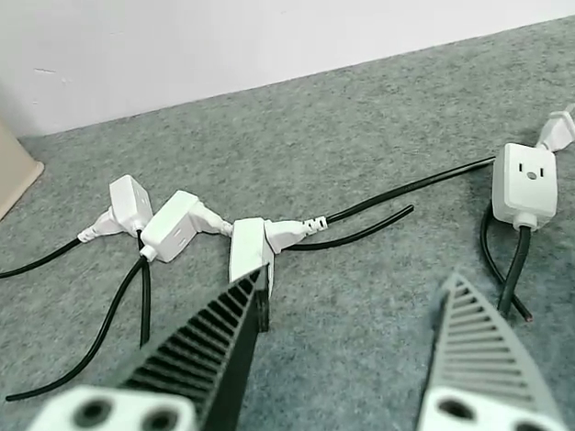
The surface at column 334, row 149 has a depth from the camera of 0.33 meters.
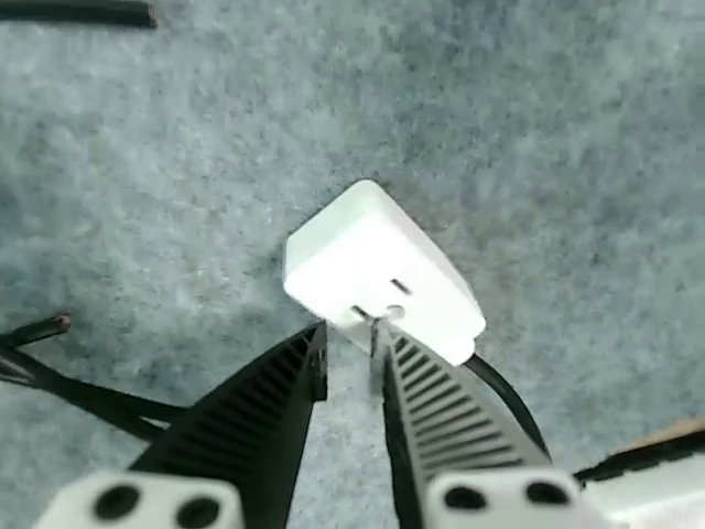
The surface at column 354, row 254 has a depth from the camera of 0.11 meters.
